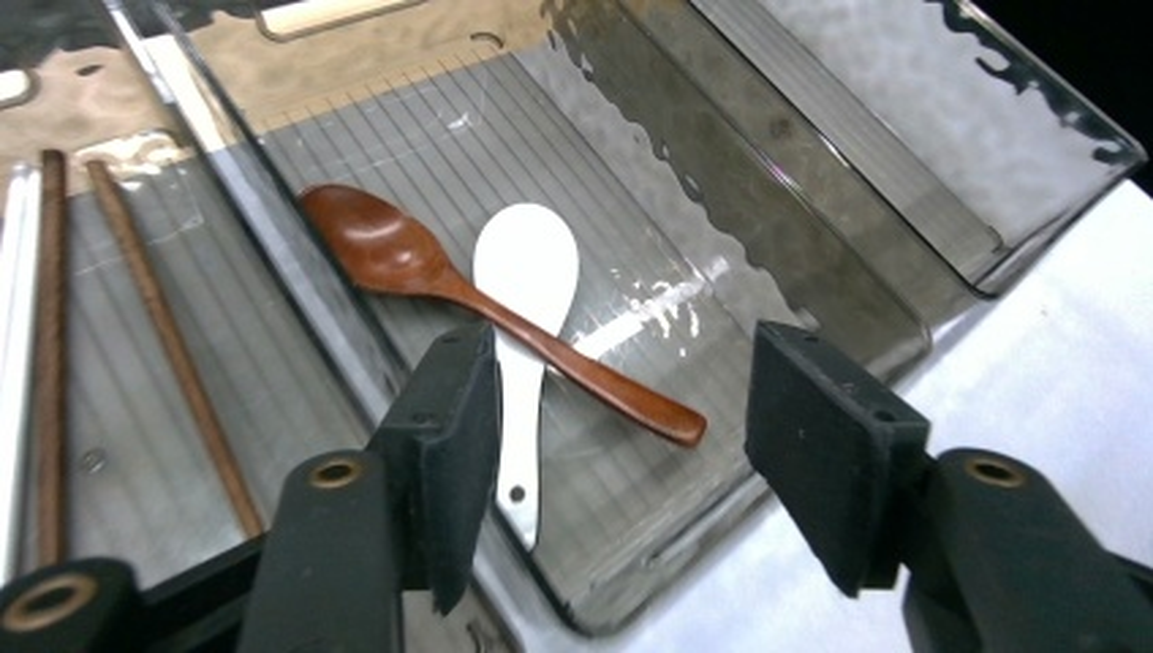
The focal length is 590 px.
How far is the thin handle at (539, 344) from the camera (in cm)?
22.3
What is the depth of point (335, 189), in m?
0.237
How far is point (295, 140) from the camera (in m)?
0.263
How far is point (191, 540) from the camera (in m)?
0.191
